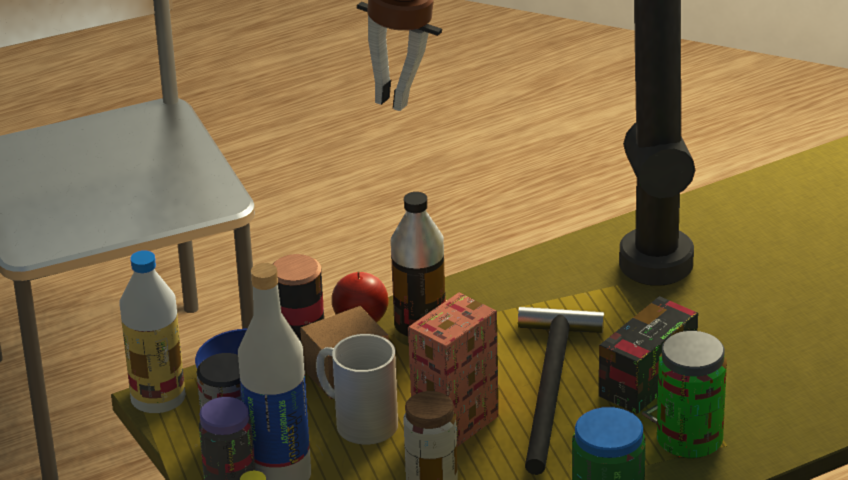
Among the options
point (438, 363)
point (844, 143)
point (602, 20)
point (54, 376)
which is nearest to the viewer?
point (438, 363)

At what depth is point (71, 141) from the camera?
449.9cm

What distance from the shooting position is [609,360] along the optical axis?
3185 mm

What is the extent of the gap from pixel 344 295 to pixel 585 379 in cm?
33.1

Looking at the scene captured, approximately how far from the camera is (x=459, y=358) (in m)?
3.086

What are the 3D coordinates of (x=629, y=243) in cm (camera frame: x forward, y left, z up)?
(344.5, -27.5, -0.5)

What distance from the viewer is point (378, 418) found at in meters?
3.147

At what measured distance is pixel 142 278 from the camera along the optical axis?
3.138 m

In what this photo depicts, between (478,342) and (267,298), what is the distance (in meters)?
0.291

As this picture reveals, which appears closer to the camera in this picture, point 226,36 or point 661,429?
point 661,429

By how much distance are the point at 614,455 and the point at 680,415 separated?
0.483 feet

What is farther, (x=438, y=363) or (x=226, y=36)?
(x=226, y=36)

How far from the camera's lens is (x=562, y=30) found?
568.6 centimetres

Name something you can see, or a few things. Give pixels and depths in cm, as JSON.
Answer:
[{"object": "hammer", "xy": [552, 371], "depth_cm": 323.4}, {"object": "mug", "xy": [362, 387], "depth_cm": 311.5}]

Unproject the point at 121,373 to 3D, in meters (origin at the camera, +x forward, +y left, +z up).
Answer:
(4.704, 0.552, -0.244)

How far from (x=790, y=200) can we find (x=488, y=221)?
154.3 cm

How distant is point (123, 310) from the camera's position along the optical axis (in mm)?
3156

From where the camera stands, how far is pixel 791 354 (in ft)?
10.797
